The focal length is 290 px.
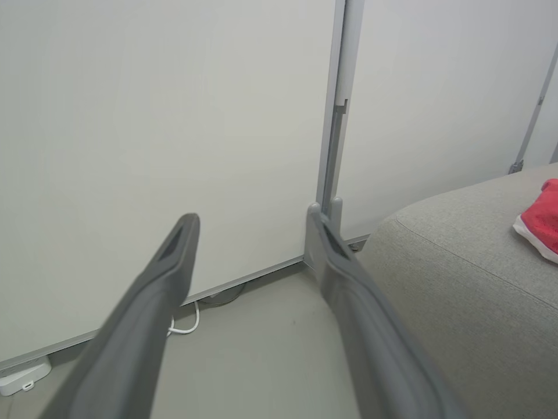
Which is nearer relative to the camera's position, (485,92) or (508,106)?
(485,92)

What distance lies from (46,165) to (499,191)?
805mm

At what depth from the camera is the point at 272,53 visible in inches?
21.18

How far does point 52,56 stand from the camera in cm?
36.6

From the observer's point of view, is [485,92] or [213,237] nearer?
[213,237]

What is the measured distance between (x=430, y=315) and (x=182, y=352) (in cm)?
50.2

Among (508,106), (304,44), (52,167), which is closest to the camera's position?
(52,167)

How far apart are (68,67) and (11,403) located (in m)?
0.627

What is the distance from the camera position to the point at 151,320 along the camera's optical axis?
6.7 centimetres

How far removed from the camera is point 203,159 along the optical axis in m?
0.550

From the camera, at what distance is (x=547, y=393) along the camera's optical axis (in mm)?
315

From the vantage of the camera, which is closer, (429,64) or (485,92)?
(429,64)

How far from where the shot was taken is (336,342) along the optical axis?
66.9cm

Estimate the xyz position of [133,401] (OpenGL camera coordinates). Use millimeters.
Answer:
(-28, -38, -54)

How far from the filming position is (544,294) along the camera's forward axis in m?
0.338

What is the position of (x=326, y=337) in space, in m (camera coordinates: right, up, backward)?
(0.112, -0.301, -0.680)

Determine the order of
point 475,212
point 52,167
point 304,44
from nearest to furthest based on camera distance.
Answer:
point 52,167 < point 475,212 < point 304,44

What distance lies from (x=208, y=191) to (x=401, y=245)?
0.375 m

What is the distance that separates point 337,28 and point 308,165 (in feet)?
0.984

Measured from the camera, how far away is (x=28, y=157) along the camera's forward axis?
1.302ft

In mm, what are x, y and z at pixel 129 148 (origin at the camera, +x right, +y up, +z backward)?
(-256, 105, -469)

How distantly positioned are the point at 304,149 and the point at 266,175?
113 mm

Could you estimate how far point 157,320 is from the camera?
0.226 ft
